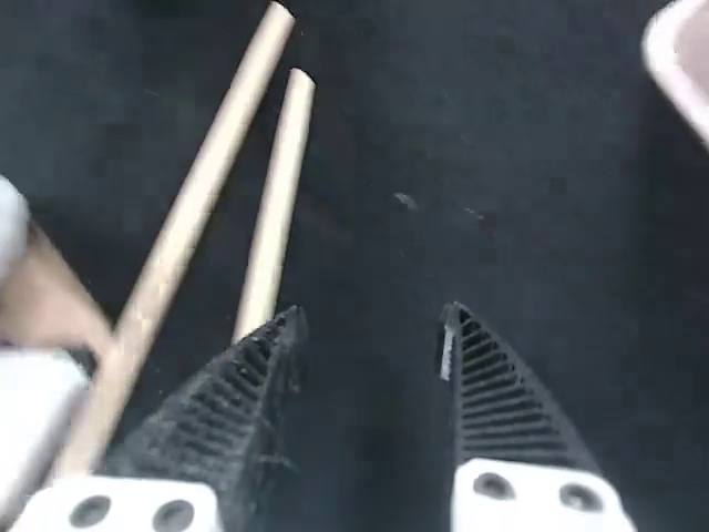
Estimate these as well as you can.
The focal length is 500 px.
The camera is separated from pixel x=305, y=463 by 17.4 cm.
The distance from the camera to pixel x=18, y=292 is 18.2 cm.
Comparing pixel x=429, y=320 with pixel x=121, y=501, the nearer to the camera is pixel x=121, y=501.
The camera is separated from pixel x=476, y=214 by 18.5 cm.
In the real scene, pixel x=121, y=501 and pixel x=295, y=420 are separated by 10.6 cm, point to point.
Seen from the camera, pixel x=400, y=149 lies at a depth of 18.9 cm.
